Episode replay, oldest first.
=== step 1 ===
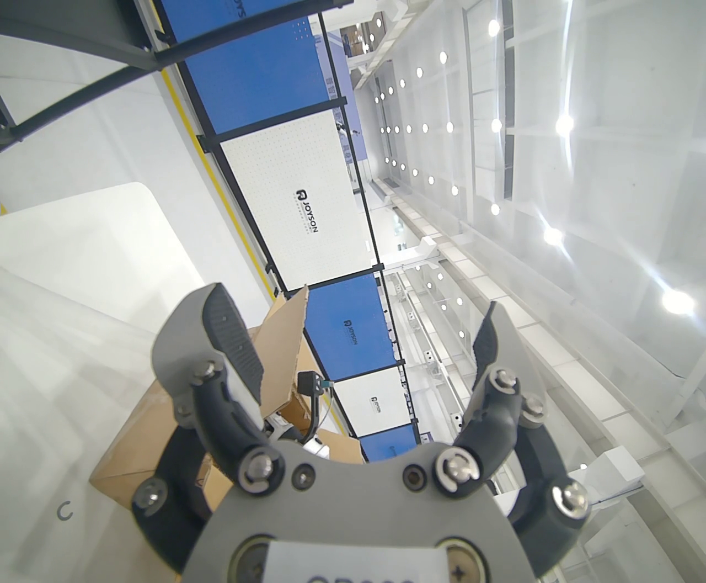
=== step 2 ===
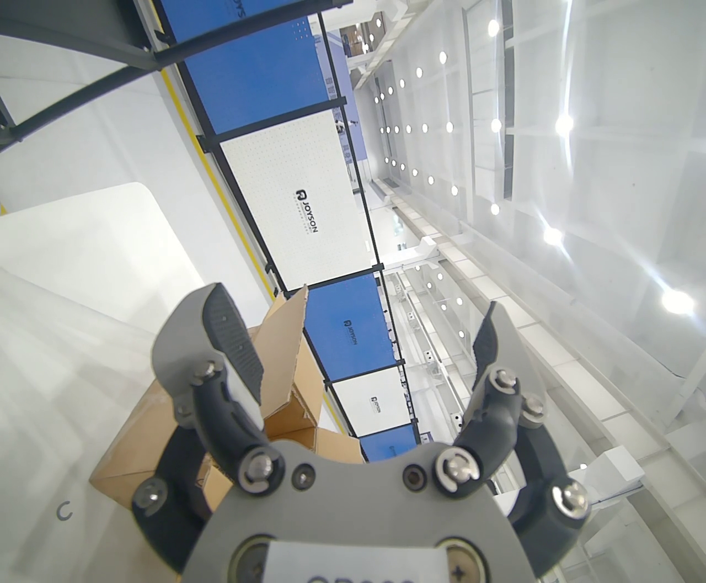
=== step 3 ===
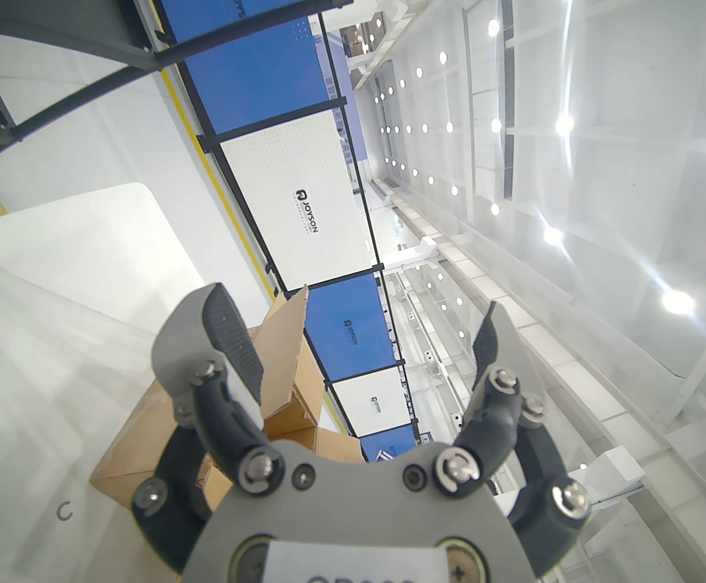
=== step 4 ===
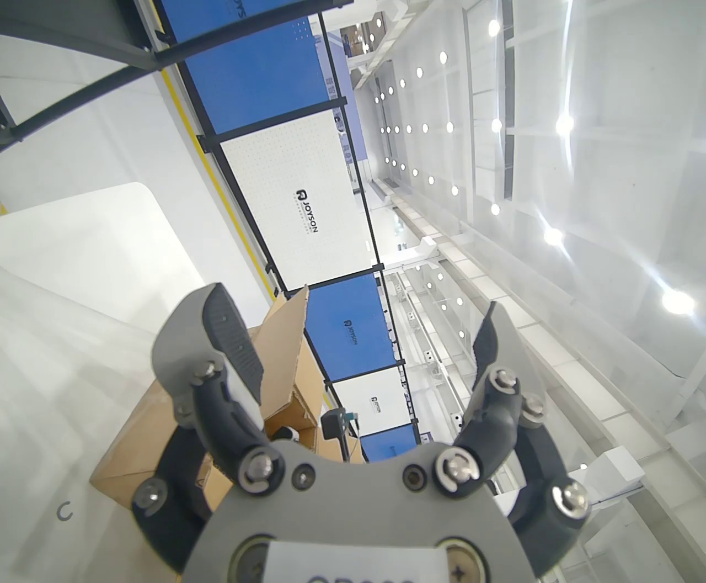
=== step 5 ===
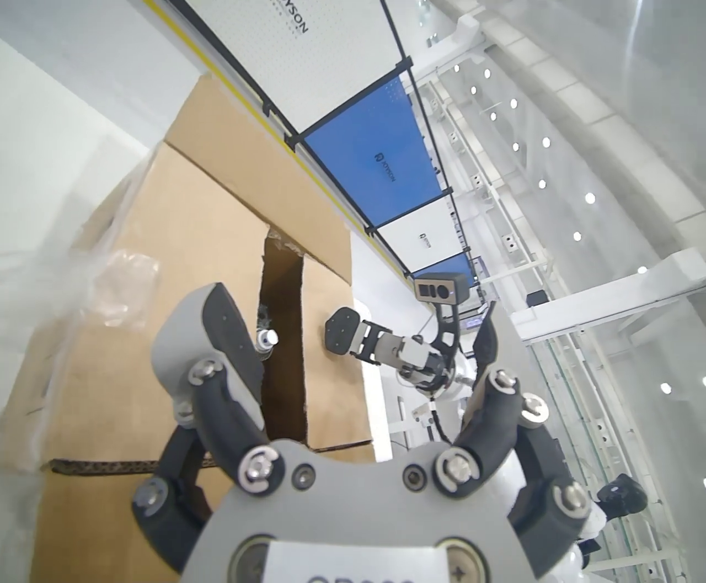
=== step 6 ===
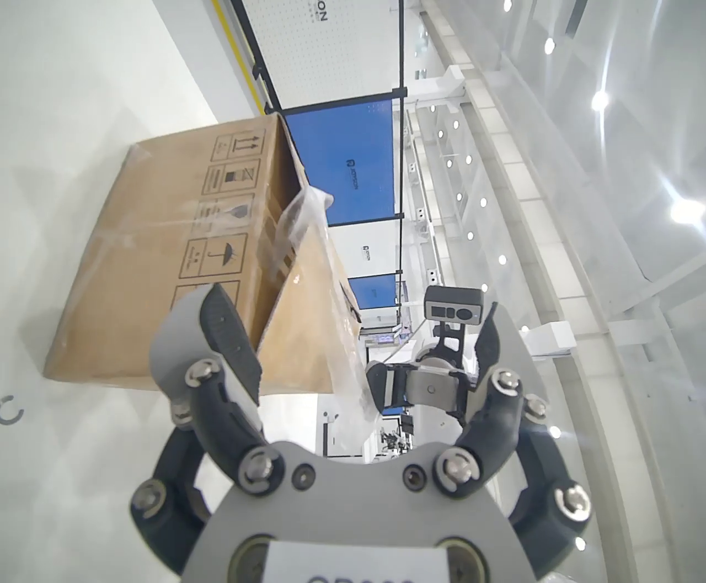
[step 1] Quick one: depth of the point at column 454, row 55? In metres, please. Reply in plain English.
It's roughly 8.79 meters from the lens.
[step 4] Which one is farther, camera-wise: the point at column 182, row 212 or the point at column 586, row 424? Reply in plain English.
The point at column 586, row 424 sits farther back.
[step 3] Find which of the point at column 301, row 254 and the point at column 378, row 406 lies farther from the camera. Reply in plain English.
Farther: the point at column 378, row 406
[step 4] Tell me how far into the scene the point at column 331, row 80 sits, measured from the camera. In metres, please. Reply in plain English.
1.90 meters or so.
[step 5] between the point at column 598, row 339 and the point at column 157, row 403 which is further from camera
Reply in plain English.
That would be the point at column 598, row 339.
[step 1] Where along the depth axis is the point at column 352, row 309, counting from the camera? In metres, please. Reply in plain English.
It's about 3.01 meters away.
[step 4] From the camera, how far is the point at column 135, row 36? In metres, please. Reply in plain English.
0.37 meters.
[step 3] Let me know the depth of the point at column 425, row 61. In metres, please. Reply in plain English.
10.11 meters.
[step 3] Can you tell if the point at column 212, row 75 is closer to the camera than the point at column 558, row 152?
yes
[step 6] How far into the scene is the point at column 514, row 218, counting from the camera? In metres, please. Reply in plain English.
It's 6.97 meters away.
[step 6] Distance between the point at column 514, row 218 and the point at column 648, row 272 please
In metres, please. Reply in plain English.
I get 3.18 meters.
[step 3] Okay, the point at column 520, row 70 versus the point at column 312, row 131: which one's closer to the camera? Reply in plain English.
The point at column 312, row 131 sits closer.
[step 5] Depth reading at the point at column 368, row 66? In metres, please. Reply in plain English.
The point at column 368, row 66 sits about 1.88 meters away.
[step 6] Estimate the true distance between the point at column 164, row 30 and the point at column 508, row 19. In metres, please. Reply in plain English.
Approximately 9.26 meters.
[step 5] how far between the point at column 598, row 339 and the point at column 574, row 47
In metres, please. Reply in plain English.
approx 7.05 meters
